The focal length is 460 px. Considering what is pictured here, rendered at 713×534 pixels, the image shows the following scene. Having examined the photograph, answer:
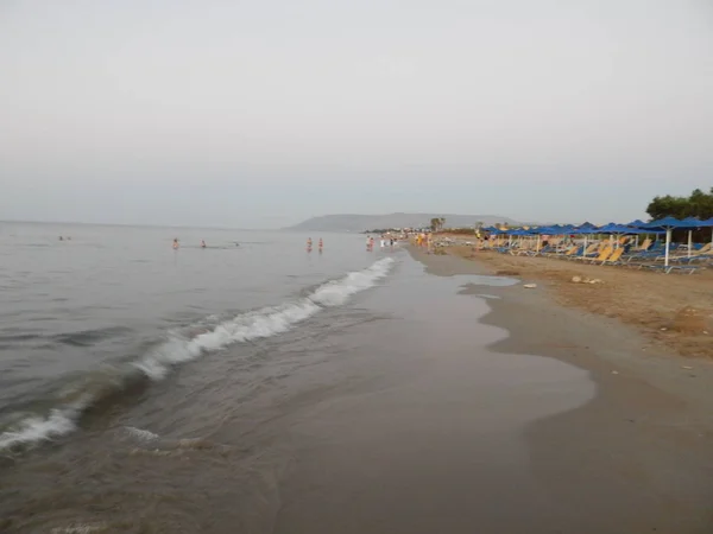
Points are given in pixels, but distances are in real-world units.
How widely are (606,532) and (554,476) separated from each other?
0.67 m

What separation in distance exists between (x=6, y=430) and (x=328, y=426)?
9.86ft

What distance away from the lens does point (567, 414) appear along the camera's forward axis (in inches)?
181

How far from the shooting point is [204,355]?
7.32 m

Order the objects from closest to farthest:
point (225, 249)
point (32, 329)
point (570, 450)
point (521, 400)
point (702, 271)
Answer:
1. point (570, 450)
2. point (521, 400)
3. point (32, 329)
4. point (702, 271)
5. point (225, 249)

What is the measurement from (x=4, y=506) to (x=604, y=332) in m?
8.47

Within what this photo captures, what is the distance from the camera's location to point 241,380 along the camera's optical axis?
5984 millimetres

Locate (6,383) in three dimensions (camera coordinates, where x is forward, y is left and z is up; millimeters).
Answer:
(5547, 4230, -1415)

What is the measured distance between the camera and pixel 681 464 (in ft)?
11.4

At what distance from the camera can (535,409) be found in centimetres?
471

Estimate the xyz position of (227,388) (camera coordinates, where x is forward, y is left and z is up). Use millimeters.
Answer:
(5645, 1586, -1498)

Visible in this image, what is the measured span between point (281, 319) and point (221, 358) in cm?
314

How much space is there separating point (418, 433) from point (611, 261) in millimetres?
23005

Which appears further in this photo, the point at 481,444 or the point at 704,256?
the point at 704,256

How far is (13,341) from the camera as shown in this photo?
7633 millimetres

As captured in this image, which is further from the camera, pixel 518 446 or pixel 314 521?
pixel 518 446

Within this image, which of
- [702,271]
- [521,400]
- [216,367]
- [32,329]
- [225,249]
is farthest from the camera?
[225,249]

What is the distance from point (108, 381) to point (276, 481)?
3.43 m

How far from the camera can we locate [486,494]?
3162 mm

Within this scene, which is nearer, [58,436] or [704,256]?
[58,436]

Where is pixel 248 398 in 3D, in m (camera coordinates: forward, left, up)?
(5.27, 1.23, -1.51)

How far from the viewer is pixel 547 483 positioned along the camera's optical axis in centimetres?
329

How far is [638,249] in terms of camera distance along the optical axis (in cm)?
2903
